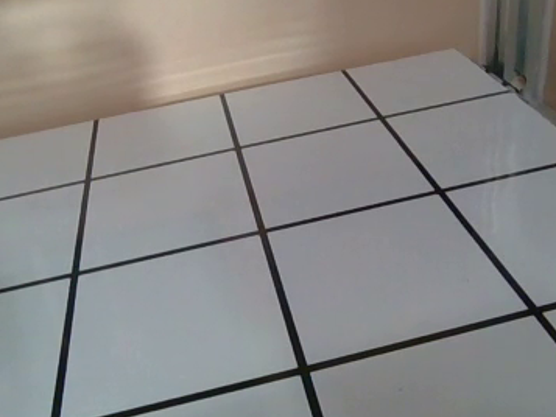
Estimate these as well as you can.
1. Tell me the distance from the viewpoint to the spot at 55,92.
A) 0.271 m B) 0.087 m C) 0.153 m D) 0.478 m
D
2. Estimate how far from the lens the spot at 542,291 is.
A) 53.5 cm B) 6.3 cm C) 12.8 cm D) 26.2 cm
D
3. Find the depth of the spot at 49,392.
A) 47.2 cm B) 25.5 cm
B
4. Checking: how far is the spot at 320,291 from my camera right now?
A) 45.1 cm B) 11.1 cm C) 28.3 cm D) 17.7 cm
C
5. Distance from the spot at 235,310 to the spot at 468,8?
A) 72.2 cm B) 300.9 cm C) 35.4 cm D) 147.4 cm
C
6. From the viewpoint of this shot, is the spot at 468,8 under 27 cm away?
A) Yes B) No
B
